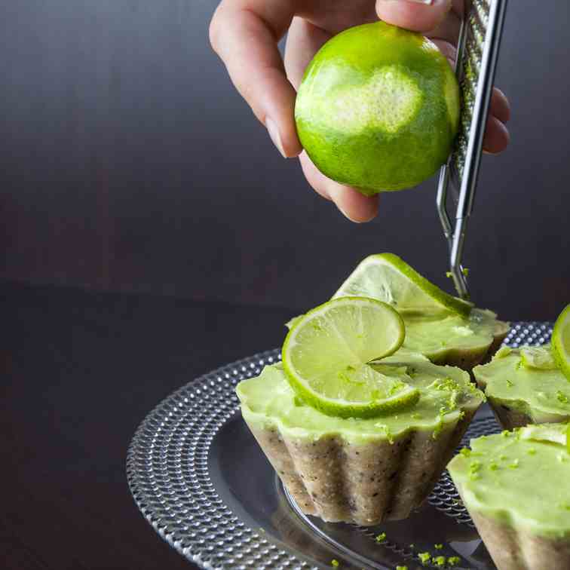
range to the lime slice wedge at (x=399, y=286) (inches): 22
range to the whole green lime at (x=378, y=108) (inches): 19
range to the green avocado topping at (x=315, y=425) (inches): 18
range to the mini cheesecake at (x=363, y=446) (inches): 18
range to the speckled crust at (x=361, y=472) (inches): 18
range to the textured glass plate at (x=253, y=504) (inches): 19
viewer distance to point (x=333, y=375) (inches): 19
